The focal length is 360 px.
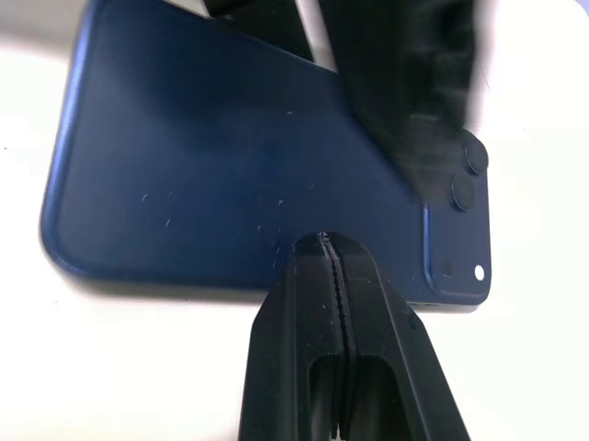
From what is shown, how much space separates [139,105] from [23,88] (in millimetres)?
34

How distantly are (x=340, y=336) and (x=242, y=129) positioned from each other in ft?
0.218

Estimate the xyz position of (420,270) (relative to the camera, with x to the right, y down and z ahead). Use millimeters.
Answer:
(49, 19, 136)

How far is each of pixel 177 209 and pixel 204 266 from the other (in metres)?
0.016

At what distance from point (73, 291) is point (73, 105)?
45 millimetres

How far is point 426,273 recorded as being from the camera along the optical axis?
0.451 feet

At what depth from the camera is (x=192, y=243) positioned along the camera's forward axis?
0.092 metres

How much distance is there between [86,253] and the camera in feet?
0.268

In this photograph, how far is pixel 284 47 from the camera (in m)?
0.119

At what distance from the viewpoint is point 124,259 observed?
0.085m

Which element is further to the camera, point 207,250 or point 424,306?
point 424,306

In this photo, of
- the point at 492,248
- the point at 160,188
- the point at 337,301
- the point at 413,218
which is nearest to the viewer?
the point at 337,301

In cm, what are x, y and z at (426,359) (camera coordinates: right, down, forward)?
(2.2, 2.3, 5.8)

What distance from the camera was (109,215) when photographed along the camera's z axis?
0.277 feet

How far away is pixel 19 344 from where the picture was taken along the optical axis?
7.9cm

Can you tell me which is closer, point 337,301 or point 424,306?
point 337,301

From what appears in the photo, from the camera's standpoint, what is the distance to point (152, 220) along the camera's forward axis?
89 millimetres

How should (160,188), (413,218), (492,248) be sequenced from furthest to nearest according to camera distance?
(492,248)
(413,218)
(160,188)

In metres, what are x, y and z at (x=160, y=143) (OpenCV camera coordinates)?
(-0.033, -0.020, 0.093)

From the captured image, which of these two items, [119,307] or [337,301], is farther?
[119,307]

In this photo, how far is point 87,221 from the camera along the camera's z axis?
3.24 inches

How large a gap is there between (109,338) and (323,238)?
0.058m
